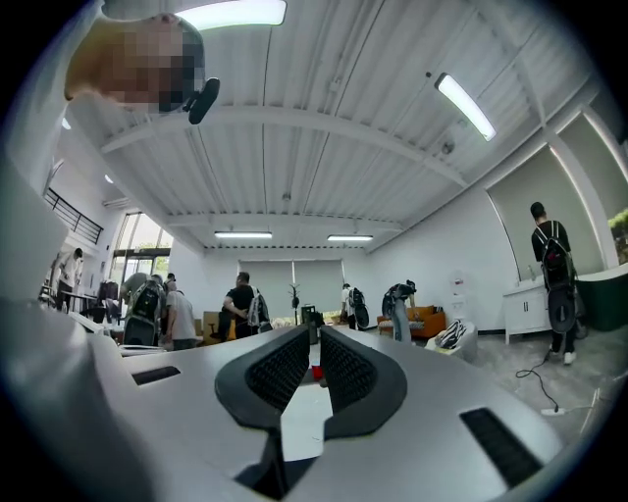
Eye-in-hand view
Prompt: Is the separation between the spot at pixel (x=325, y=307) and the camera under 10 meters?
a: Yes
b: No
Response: a

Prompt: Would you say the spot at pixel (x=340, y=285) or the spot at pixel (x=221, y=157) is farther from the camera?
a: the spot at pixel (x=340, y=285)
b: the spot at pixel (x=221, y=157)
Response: a

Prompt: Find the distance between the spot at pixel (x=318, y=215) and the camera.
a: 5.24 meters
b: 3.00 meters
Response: b

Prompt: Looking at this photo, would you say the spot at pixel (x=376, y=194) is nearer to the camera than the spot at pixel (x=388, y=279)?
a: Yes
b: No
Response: a

